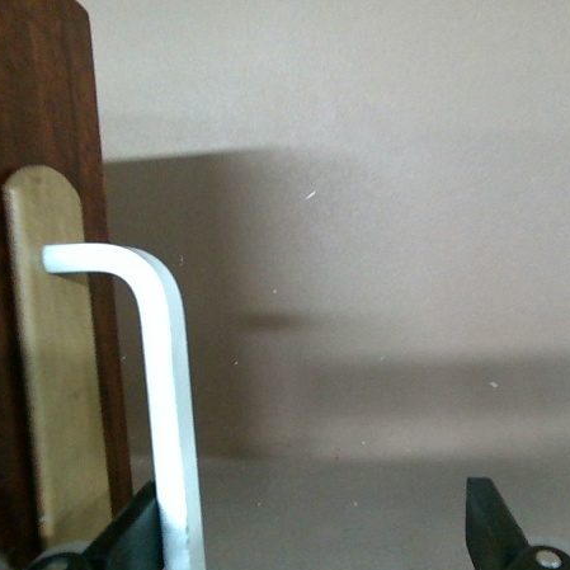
Question: Per the end effector's camera, does it need to go up or down to point at the handle at [160, 419]?
Answer: Up

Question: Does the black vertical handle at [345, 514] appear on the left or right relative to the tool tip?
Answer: No black vertical handle in this image

